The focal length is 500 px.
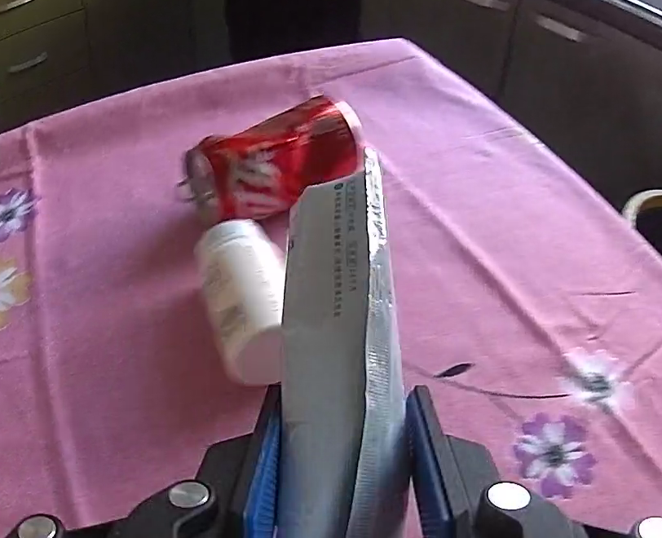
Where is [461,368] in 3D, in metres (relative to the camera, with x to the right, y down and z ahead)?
(0.069, 0.052, 0.254)

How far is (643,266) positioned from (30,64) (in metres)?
1.69

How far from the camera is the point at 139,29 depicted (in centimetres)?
150.1

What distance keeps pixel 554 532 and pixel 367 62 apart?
48.5 centimetres

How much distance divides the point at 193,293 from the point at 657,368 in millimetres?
282

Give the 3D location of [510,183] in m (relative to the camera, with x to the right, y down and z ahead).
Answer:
(0.139, -0.067, 0.370)

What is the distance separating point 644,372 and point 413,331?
144mm

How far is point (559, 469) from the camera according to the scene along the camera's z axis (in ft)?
0.70

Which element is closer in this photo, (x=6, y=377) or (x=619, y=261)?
(x=6, y=377)

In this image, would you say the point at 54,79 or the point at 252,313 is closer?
the point at 252,313

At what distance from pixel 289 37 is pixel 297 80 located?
37.07 inches

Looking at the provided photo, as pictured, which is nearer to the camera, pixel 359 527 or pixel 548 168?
pixel 359 527

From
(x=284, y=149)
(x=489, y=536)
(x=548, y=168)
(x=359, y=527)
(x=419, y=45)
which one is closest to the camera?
(x=489, y=536)

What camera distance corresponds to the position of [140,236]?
318 mm

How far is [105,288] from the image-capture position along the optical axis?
286 mm

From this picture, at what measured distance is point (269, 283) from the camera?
231mm

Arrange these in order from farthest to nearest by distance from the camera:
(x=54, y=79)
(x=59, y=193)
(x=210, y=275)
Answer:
(x=54, y=79)
(x=59, y=193)
(x=210, y=275)

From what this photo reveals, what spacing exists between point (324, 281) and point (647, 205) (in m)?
0.47

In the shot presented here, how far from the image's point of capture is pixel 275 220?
12.92 inches

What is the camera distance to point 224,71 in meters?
0.44

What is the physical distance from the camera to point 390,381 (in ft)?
0.35

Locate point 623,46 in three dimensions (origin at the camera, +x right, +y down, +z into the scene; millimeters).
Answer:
(447, -348, 623)

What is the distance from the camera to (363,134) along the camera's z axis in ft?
1.34
